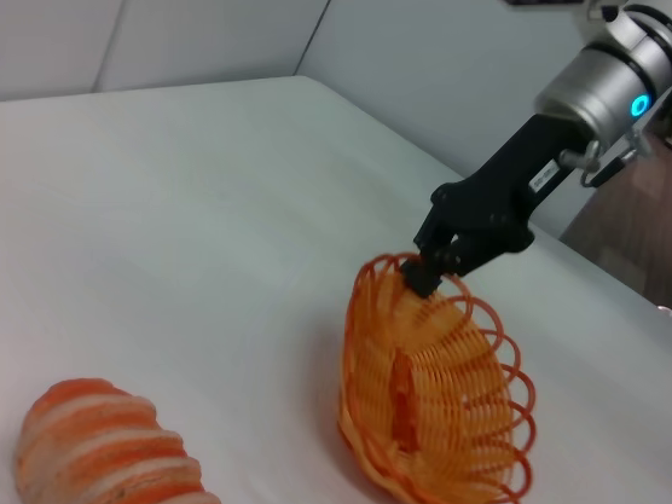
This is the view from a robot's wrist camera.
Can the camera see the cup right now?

no

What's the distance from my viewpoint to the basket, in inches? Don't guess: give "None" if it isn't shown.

16.8

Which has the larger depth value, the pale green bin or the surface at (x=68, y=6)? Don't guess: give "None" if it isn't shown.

None

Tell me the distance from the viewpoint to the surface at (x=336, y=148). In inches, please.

30.1

